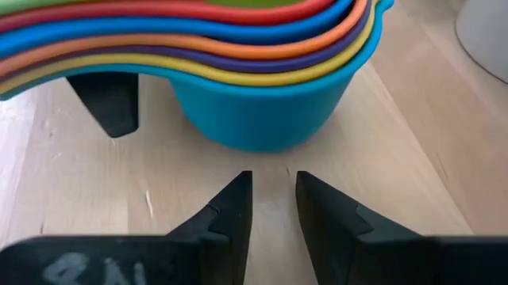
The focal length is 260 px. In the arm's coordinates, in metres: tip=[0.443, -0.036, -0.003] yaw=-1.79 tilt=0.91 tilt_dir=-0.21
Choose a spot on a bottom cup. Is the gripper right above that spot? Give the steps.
Bottom cup: pixel (262, 119)
Going straight down, the gripper lands at: (276, 192)
Gap right in the image ≈ -0.008 m
Gap up in the image ≈ 0.012 m
Image right, in the arm's axes = (cos(yaw), sin(yaw)) = (cos(-1.79), sin(-1.79)) = (-0.217, -0.976)
Image up, in the arm's axes = (-sin(yaw), cos(yaw)) = (0.976, -0.217)
Move = gap right * image right + gap up * image up = -0.008 * (-0.217, -0.976) + 0.012 * (0.976, -0.217) = (0.013, 0.005) m
New position = tip + move = (0.443, -0.036) + (0.013, 0.005) = (0.456, -0.031) m
Distance to move = sqrt(0.013^2 + 0.005^2) = 0.014 m
Lined up (within 0.02 m)? 0.014 < 0.02, so yes
